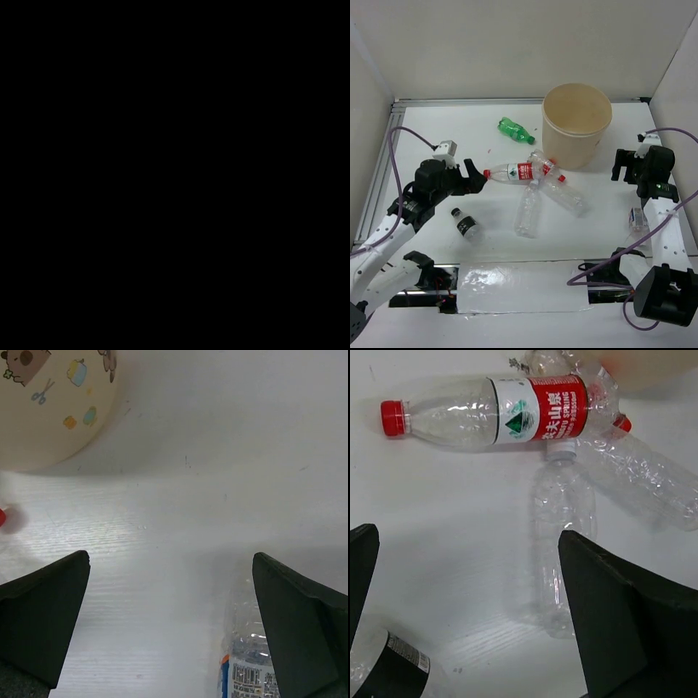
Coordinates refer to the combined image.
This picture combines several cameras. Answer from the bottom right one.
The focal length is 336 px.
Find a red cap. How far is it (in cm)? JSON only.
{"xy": [392, 417], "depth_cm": 29.3}
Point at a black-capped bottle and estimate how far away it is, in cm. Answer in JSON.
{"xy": [391, 673], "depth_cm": 23.5}
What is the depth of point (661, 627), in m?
0.066
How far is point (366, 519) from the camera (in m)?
0.296
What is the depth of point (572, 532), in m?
0.135
